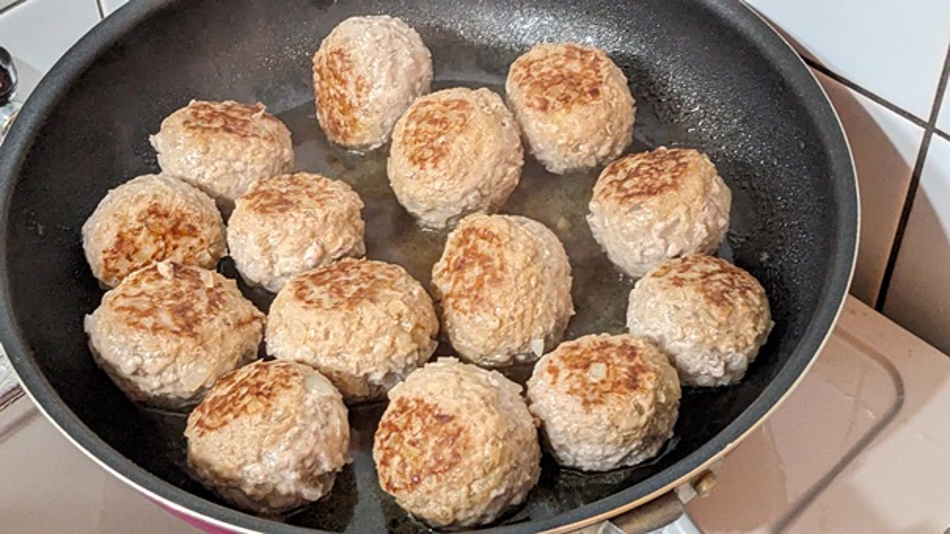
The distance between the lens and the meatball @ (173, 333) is 18.9 in.
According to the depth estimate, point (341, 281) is 19.3 in from the camera.
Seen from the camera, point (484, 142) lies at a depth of 20.3 in.
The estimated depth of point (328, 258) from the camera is 20.2 in.
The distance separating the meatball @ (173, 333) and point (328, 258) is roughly 2.3 in.
